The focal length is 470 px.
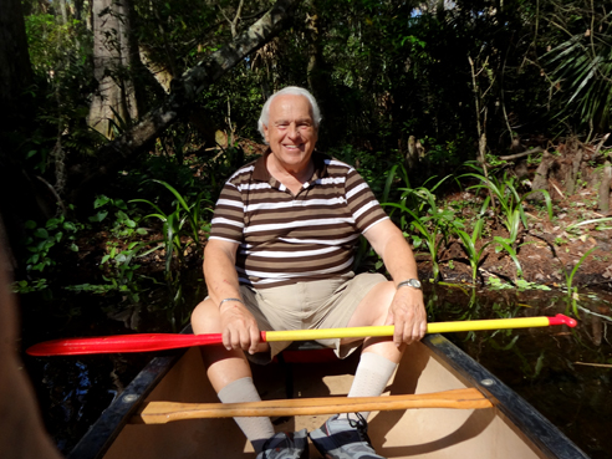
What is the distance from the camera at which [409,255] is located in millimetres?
1885

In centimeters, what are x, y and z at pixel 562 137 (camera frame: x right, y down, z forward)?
(331, -119, 606)

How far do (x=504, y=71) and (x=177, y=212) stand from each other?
4254mm

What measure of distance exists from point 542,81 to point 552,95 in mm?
415

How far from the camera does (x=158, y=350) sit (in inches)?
70.5

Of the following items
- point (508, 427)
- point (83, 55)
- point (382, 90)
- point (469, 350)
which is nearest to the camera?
point (508, 427)

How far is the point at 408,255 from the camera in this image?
187 centimetres

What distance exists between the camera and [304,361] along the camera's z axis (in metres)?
2.08

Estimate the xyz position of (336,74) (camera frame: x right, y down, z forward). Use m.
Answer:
(0.62, -3.19, 9.66)

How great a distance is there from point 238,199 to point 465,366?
3.60 ft

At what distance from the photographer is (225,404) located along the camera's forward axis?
5.07ft

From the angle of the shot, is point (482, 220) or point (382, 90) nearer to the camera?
point (482, 220)

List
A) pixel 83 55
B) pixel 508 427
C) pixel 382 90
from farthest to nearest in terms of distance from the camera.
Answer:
pixel 382 90
pixel 83 55
pixel 508 427

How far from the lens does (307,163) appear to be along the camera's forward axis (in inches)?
82.9

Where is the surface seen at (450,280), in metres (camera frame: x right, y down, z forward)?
(1.18, 0.41, 3.85)

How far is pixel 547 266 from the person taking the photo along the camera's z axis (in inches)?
149

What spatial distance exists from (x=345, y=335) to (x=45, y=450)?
1295 millimetres

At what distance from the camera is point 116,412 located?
144 centimetres

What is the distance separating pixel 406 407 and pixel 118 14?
5.29 meters

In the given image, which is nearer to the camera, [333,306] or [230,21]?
[333,306]

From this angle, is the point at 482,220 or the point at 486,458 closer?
the point at 486,458

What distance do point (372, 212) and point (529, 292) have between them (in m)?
2.14

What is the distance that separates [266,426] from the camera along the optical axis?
5.29 feet
